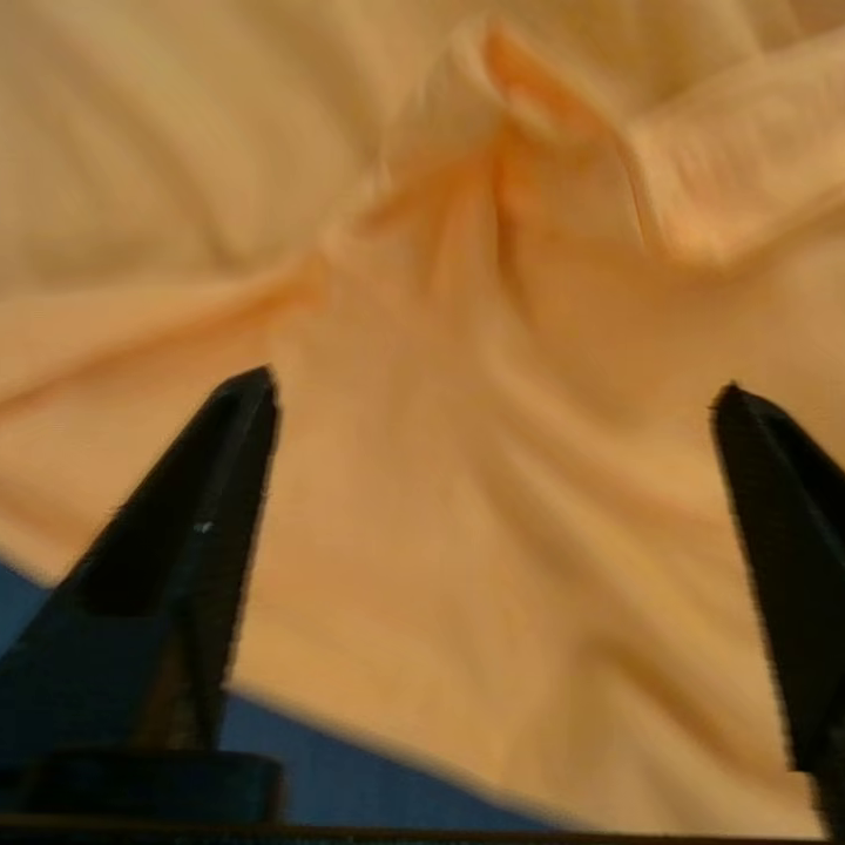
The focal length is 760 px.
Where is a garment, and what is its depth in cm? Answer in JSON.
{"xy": [770, 209], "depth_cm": 15.9}
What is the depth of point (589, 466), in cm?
17.7
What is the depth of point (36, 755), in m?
0.062
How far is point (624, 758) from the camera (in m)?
0.179
